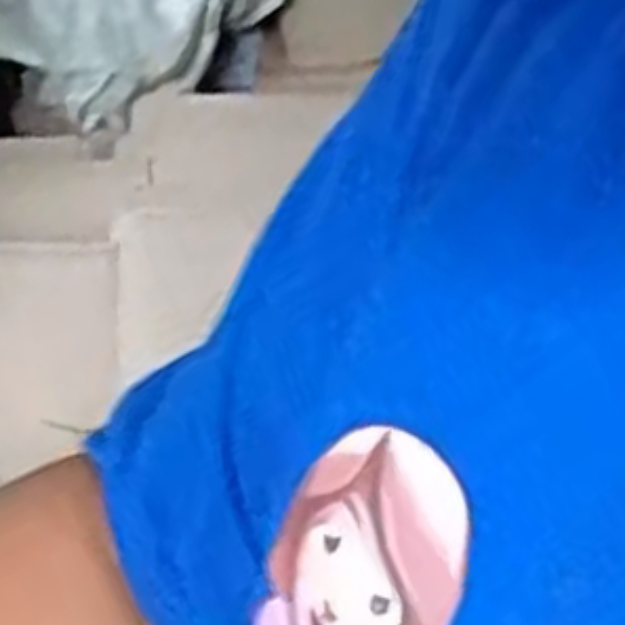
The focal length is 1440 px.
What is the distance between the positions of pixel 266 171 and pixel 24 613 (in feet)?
1.408

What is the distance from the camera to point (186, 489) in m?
0.322

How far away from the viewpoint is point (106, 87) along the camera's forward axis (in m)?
0.715

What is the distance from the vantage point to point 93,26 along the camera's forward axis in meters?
0.702

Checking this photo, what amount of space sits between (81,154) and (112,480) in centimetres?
39.3

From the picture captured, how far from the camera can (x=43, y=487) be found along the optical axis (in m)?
0.368

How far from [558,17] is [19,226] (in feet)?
1.505

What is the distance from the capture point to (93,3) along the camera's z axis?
27.66 inches

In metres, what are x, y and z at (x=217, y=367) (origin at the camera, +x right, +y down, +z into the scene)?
(-0.021, 0.012, 0.321)

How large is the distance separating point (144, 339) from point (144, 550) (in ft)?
1.250

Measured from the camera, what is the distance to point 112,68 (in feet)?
2.331

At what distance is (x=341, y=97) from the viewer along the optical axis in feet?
2.475

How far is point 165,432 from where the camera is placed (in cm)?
33.9

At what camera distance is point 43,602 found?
0.340 m

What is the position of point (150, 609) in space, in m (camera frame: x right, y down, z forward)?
(-0.039, 0.072, 0.345)

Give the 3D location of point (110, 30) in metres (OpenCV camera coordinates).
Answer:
(-0.099, -0.138, 0.703)

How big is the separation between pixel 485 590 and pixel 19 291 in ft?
1.645

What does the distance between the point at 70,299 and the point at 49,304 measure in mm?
11
